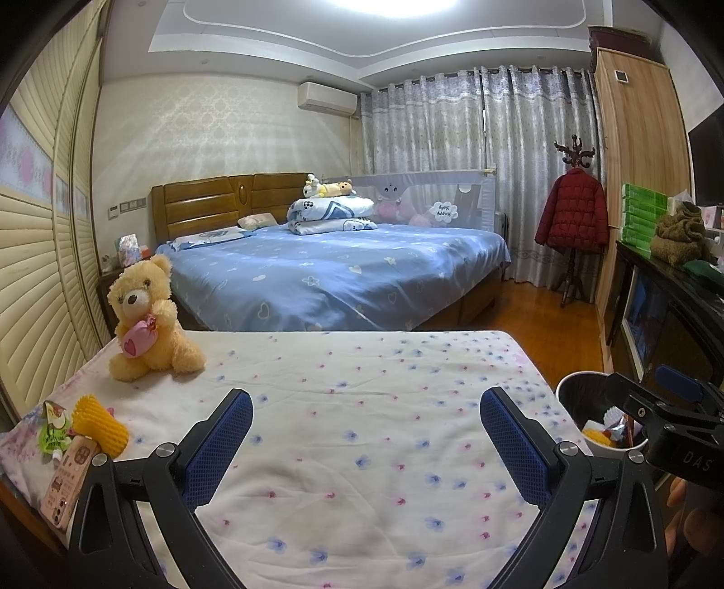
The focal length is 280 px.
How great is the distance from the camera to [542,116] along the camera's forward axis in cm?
168.3

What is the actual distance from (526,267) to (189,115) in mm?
3411

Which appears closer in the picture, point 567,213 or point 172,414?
point 172,414

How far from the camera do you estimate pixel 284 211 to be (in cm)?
258.3

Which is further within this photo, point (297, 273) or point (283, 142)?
point (283, 142)

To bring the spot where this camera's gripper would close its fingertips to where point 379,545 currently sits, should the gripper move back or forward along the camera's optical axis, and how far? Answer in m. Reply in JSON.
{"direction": "forward", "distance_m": 0.040}

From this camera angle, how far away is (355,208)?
189.7 cm

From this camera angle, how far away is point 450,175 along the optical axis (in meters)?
1.934

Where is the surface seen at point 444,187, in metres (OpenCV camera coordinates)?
(0.611, -0.972, 2.000)

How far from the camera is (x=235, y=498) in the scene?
0.671ft

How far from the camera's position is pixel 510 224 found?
2.322m

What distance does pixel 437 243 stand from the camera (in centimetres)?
120.2

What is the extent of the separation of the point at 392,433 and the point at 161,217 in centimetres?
237.4

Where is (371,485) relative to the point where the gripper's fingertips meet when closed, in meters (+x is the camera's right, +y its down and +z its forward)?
(0.005, 0.128, 0.100)

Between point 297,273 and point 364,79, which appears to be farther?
point 364,79

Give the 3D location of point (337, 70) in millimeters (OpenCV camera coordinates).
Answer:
(-318, -2634, 2211)

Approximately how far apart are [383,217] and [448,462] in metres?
2.402

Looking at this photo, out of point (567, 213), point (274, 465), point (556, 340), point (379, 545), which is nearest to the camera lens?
point (379, 545)

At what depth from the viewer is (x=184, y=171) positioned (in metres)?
1.807

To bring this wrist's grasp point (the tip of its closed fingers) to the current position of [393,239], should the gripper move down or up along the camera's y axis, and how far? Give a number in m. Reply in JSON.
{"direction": "up", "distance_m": 0.401}

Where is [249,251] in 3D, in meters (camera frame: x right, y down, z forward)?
(-0.603, -0.314, 1.345)

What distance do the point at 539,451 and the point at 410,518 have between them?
0.188 meters

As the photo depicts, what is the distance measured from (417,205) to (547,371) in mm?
1633

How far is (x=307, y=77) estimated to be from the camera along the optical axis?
220.8 cm

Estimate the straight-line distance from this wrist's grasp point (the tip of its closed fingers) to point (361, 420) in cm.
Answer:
20.8

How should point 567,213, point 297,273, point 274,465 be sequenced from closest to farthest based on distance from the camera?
1. point 274,465
2. point 297,273
3. point 567,213

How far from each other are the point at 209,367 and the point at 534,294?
2.465 meters
